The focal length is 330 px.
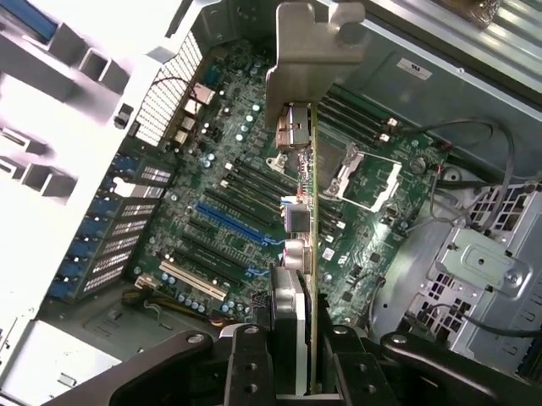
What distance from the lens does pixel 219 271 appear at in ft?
1.33

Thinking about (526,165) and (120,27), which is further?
(120,27)

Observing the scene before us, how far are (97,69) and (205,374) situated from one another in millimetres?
412

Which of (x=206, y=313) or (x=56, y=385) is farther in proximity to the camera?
(x=206, y=313)

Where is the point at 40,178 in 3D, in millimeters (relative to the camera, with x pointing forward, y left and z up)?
(396, 276, 35)

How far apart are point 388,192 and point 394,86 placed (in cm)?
11.1

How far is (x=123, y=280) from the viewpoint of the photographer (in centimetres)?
40.3

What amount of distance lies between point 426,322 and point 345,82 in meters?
0.30

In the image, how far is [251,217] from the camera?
1.311 feet

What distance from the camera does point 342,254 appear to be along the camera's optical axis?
409 millimetres

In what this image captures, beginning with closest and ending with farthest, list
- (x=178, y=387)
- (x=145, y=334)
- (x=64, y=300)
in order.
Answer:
(x=178, y=387) → (x=64, y=300) → (x=145, y=334)

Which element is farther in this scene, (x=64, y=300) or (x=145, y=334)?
(x=145, y=334)

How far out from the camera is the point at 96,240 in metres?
0.30

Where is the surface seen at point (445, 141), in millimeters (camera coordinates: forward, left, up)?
(402, -213, 80)

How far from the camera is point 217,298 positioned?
39.4 cm

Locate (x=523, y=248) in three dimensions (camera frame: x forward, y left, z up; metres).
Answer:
(0.334, -0.257, -0.042)

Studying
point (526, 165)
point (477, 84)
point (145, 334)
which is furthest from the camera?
point (526, 165)

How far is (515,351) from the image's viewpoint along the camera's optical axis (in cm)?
33.7

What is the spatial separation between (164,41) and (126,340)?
0.26m

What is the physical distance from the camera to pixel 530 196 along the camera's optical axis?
33.8cm

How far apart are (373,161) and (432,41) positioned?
0.17 m

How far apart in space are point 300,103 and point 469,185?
0.39 m

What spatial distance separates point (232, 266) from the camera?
1.338 feet
